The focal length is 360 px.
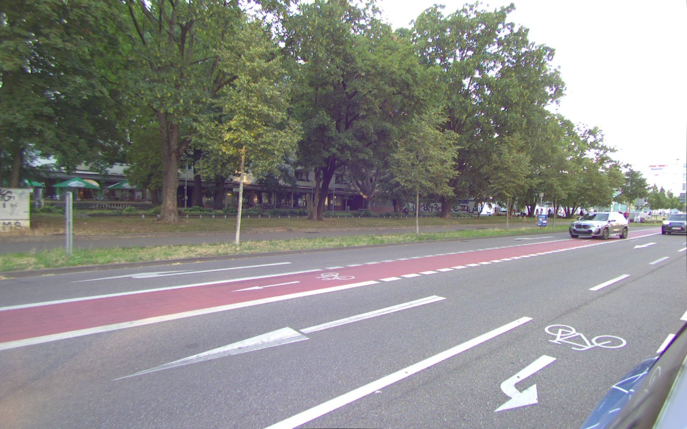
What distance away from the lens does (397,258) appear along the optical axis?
10.9 meters

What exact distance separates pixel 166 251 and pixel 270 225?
9354 millimetres

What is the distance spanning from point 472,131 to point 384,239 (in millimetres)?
15164

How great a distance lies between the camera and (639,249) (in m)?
14.3

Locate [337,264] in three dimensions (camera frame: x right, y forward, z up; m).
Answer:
(-0.03, 9.58, -1.41)

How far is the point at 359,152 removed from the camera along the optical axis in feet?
59.3

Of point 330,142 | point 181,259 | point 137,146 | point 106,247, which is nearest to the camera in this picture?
point 181,259

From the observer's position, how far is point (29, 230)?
1285 centimetres

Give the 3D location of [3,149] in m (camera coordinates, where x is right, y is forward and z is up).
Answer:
(-10.88, 11.54, 1.89)

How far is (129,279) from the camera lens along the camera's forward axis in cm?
743

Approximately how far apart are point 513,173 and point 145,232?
23473 millimetres

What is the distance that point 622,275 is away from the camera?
8.45 metres

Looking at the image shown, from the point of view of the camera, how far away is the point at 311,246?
513 inches

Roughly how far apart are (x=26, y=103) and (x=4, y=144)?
8.08 ft

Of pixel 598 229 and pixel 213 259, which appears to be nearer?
pixel 213 259

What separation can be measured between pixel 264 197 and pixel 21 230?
5104 centimetres

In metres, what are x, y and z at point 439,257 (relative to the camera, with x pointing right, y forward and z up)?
(3.21, 11.27, -1.43)

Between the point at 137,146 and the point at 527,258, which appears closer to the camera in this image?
the point at 527,258

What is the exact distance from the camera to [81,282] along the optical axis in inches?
277

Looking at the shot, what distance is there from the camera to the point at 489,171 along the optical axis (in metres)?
29.4

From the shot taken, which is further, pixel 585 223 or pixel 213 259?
pixel 585 223

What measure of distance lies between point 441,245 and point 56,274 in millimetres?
12927

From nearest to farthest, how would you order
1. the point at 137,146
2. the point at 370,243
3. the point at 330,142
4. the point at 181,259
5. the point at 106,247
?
1. the point at 181,259
2. the point at 106,247
3. the point at 370,243
4. the point at 330,142
5. the point at 137,146
